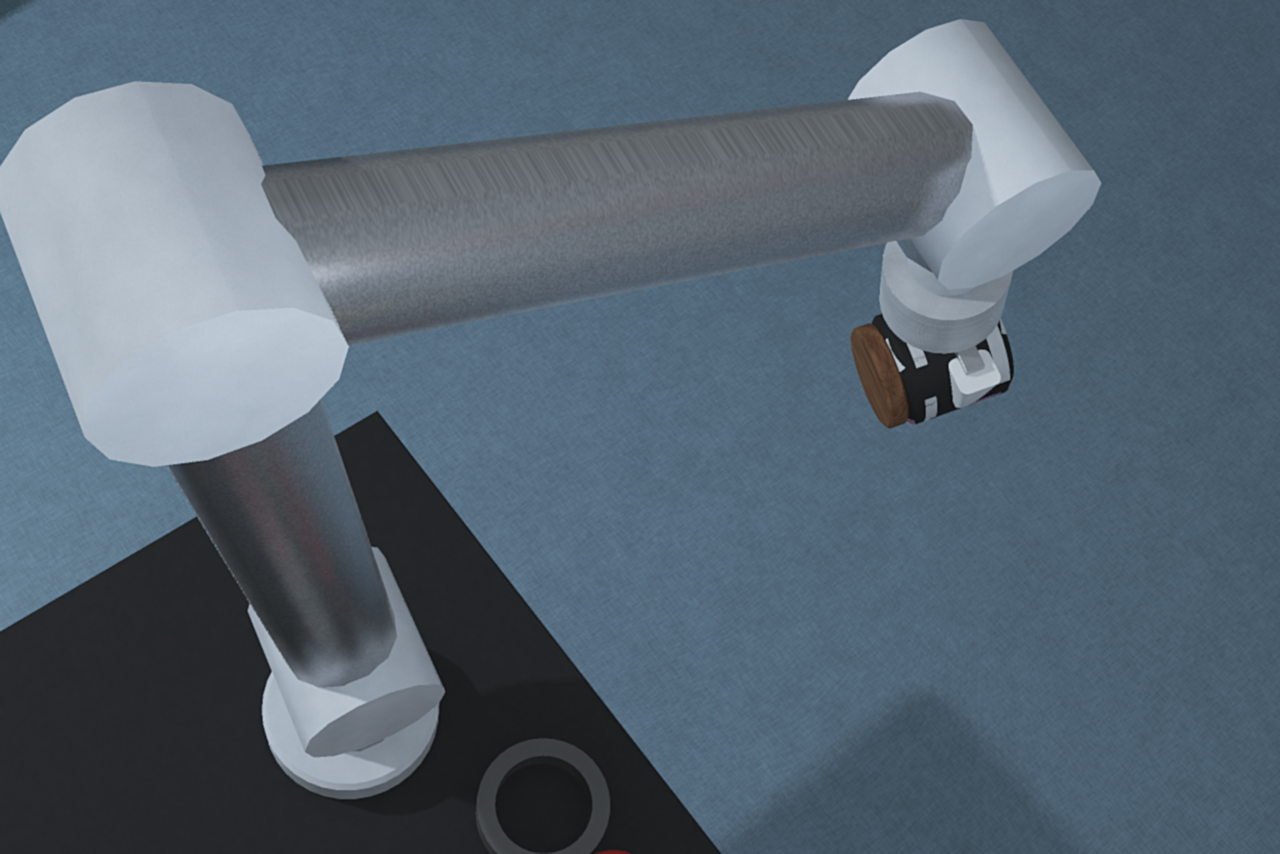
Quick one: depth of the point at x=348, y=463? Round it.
Approximately 129 cm.
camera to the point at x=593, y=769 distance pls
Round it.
117 cm, roughly.
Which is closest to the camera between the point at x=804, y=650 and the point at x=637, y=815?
The closer one is the point at x=637, y=815.
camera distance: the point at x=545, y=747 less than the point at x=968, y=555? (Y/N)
Y
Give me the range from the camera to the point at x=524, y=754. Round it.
Its depth is about 117 cm.
